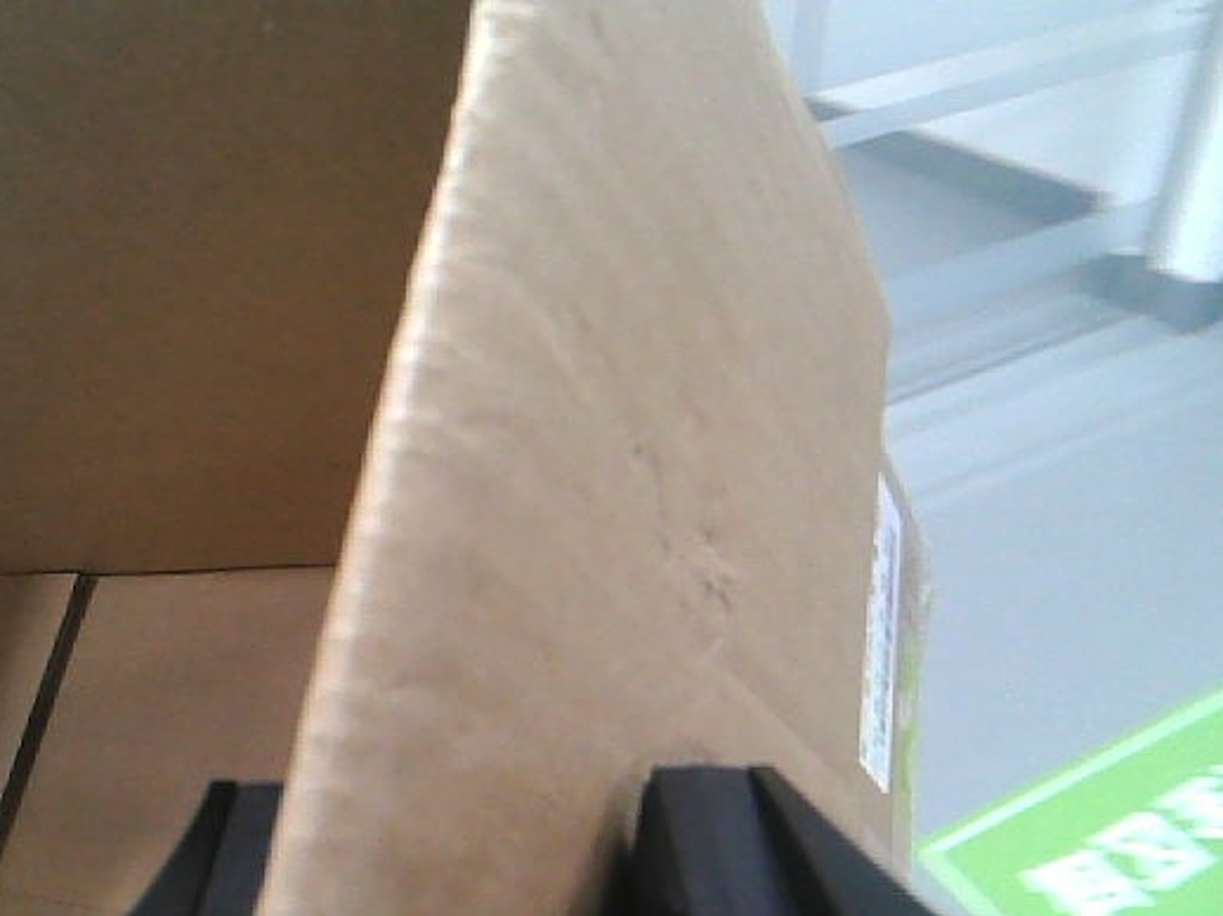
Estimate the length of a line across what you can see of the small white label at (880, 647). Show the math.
Physical size: about 5.6 cm
Endpoints: (875, 779), (888, 487)
Apparent size = sqrt((888 - 875)^2 + (779 - 487)^2) = 292 px
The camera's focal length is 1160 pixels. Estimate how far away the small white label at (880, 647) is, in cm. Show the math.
Distance = focal length * physical size / apparent size = 1160 * 5.6 / 292 = 22.2 cm
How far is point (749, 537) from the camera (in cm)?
14.8
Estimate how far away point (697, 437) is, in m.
0.13
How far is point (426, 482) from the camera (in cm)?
8.9
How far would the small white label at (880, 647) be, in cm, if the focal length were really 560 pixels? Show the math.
Distance = focal length * physical size / apparent size = 560 * 5.6 / 292 = 10.7 cm
